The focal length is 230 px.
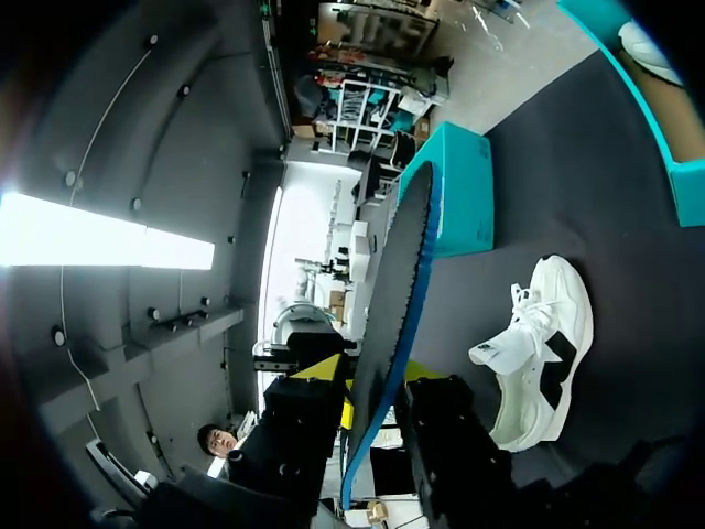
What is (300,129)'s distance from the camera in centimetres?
397.7

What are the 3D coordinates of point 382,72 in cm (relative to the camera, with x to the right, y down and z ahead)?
(16.3, -258.1, 217.4)

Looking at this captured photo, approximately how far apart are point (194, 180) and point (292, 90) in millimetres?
2333

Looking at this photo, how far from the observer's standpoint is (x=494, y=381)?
15.08 inches

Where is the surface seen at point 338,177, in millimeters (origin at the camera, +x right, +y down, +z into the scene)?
(-656, -1951, 4538)

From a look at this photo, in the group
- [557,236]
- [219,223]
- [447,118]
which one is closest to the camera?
[557,236]

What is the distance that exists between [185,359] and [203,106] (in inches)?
152.84

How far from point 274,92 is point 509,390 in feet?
15.36

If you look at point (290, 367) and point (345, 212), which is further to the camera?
point (345, 212)

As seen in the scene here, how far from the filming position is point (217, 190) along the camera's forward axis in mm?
3244

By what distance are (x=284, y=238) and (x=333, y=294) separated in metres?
1.54

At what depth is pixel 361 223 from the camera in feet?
8.34

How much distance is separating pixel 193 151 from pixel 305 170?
2.59 m

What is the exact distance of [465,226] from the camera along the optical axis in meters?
0.45

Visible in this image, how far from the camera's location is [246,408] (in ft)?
14.13

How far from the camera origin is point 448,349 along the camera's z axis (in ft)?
1.94

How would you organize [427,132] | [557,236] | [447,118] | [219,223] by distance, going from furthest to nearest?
[219,223] > [427,132] > [447,118] > [557,236]

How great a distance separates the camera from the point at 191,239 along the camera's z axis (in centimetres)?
168.5

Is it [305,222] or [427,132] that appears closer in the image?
[427,132]

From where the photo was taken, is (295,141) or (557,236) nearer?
(557,236)

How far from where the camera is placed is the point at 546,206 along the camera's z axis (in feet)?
1.01

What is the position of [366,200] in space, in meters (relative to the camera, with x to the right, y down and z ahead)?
(-0.061, -1.113, 3.497)

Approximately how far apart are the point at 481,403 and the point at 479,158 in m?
0.56
